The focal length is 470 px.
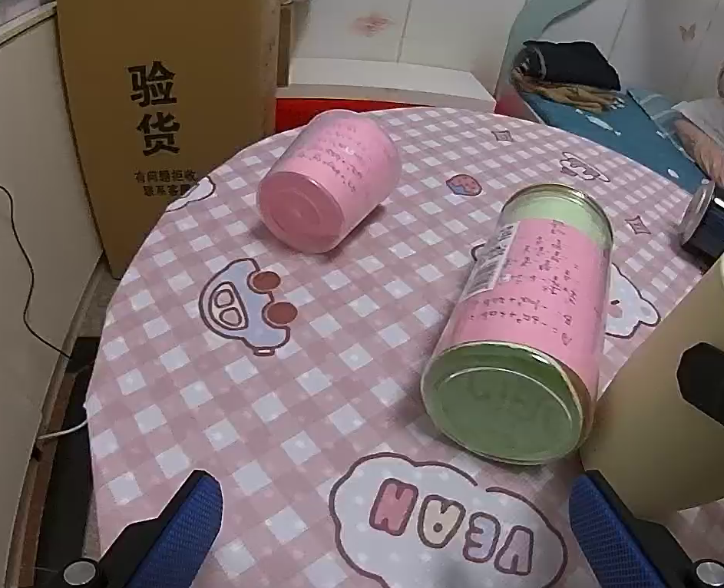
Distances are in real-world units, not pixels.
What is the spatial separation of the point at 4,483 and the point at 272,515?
0.852 metres

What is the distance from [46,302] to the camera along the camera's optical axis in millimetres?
883

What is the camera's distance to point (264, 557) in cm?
15.3

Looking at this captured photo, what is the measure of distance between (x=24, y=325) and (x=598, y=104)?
173.6cm

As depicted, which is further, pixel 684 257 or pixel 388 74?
pixel 388 74

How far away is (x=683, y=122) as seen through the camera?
4.323 ft

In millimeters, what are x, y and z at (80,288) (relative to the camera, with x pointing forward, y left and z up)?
(1059, 725, 33)

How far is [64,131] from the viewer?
2.866ft

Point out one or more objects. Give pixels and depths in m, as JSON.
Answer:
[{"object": "bench", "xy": [319, 389], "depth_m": 0.210}]

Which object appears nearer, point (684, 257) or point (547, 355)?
point (547, 355)

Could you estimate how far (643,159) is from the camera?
3.847 ft

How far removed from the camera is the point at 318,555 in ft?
0.510

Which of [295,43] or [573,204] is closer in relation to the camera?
[573,204]

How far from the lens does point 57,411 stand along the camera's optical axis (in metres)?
0.897

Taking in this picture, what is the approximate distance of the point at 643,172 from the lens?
1.424 feet

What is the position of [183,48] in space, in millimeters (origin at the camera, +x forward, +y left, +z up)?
(807, 360, 497)

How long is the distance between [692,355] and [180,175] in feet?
3.563

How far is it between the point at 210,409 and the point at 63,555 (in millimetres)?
865
